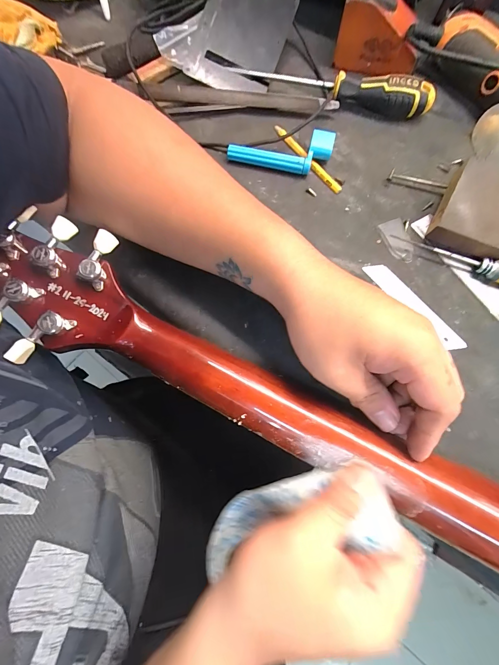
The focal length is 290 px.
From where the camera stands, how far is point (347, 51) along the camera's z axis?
0.348 metres

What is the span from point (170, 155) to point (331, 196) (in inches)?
6.61

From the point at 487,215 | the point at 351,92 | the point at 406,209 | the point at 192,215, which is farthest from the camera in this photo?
the point at 351,92

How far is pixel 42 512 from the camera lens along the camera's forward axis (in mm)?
207

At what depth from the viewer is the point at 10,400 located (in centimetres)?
18.4

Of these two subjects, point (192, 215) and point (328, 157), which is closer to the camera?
point (192, 215)

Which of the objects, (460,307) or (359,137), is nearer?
(460,307)

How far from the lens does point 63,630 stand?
0.200m

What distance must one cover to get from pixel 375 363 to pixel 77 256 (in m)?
0.246

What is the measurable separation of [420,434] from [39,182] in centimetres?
31.8

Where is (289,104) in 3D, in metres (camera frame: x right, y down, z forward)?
(0.045, -0.259, 0.332)

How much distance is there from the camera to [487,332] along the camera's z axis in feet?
0.834

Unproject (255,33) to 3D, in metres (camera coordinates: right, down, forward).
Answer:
(0.007, -0.338, 0.331)

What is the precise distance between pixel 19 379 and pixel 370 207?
0.333 m

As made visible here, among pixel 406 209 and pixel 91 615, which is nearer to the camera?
pixel 91 615

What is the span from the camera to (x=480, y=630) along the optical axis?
806 mm

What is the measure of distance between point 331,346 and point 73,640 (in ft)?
0.905

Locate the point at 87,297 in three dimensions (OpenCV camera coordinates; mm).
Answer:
(-131, -28, 236)

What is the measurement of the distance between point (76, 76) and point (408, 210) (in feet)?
1.036

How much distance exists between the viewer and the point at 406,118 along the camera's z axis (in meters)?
0.331

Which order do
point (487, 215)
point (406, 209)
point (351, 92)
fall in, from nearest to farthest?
point (487, 215)
point (406, 209)
point (351, 92)

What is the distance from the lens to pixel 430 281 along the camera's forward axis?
0.272 m

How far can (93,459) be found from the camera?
0.242 metres
